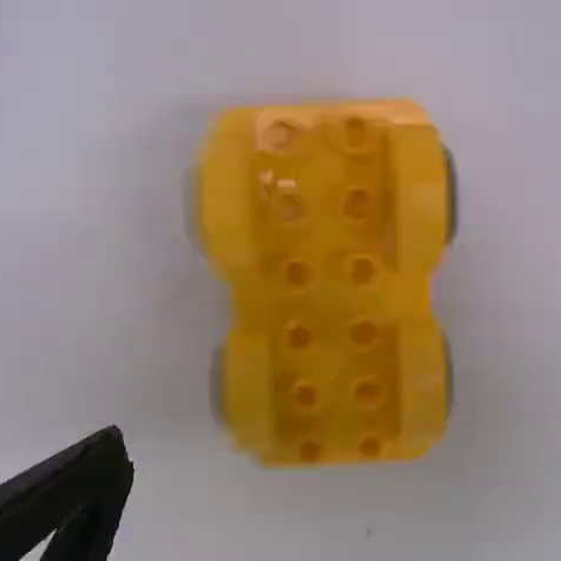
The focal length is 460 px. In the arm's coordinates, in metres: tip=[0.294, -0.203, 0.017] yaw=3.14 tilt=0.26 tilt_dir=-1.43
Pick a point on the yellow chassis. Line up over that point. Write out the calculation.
Yellow chassis: at (329, 293)
Where the gripper would land: (354, 398)
Error right in the picture ≈ -0.006 m
Error up in the picture ≈ 0.028 m
Picture right, in the arm's axes = (cos(yaw), sin(yaw)) = (cos(3.14), sin(3.14)) = (-1.000, 0.002)
Picture up, in the arm's axes = (-sin(yaw), cos(yaw)) = (-0.002, -1.000)
Move = error right × picture right + error up × picture up = -0.006 × (-1.000, 0.002) + 0.028 × (-0.002, -1.000) = (0.006, -0.028) m
Goal = tip + move = (0.294, -0.203) + (0.006, -0.028) = (0.300, -0.231) m
Length of the move = √(0.006² + (-0.028)²) = 0.029 m
Lined up before the move (within 0.02 m)? 0.029 ≥ 0.02, so no
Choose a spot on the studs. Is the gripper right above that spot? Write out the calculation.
Studs: at (362, 333)
Where the gripper would land: (354, 398)
Error right in the picture ≈ 0.002 m
Error up in the picture ≈ 0.017 m
Picture right, in the arm's axes = (cos(yaw), sin(yaw)) = (cos(3.14), sin(3.14)) = (-1.000, 0.002)
Picture up, in the arm's axes = (-sin(yaw), cos(yaw)) = (-0.002, -1.000)
Move = error right × picture right + error up × picture up = 0.002 × (-1.000, 0.002) + 0.017 × (-0.002, -1.000) = (-0.002, -0.017) m
Goal = tip + move = (0.294, -0.203) + (-0.002, -0.017) = (0.292, -0.220) m
Length of the move = √((-0.002)² + (-0.017)²) = 0.017 m
Lined up (within 0.02 m)? 0.017 < 0.02, so yes
